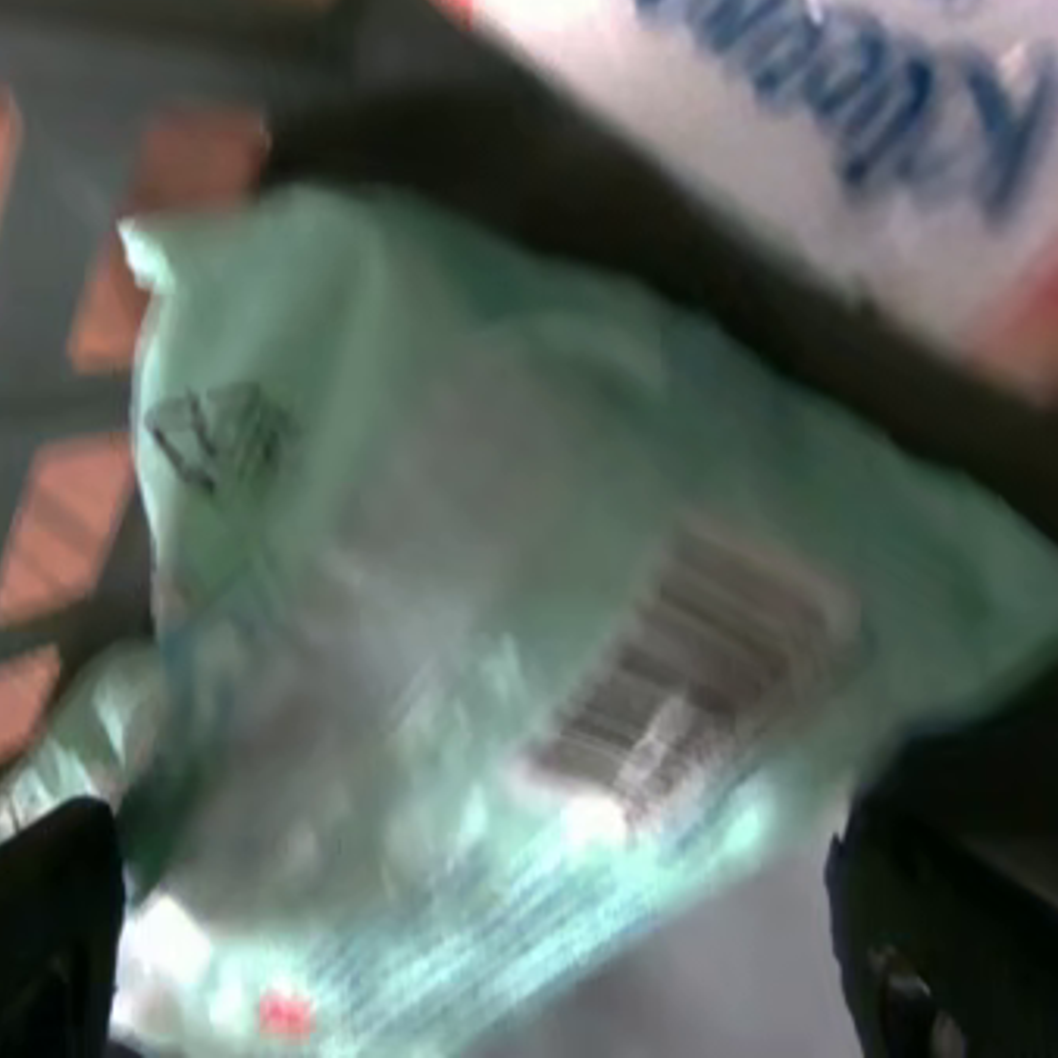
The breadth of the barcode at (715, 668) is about 0.5 inches.
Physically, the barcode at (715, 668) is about 0.9 inches in length.
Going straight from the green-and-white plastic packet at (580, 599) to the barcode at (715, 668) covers 0.5 inches.
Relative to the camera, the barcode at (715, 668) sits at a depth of 3.0 inches.
